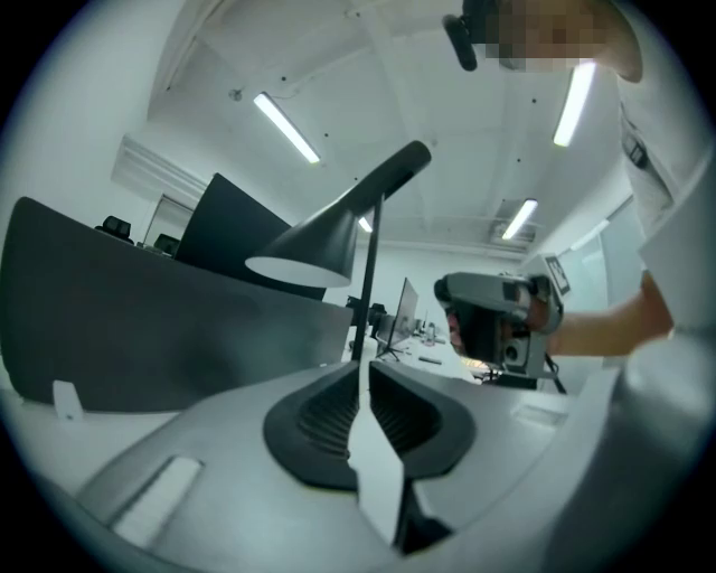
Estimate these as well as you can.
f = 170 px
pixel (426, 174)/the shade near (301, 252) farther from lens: pixel (426, 174)
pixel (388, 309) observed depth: 4.3 m
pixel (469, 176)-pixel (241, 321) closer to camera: pixel (241, 321)
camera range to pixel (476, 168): 2.3 m
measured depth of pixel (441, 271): 4.1 m
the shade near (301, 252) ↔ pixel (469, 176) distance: 3.7 m
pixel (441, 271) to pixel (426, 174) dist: 2.4 m
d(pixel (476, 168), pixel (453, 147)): 0.6 m
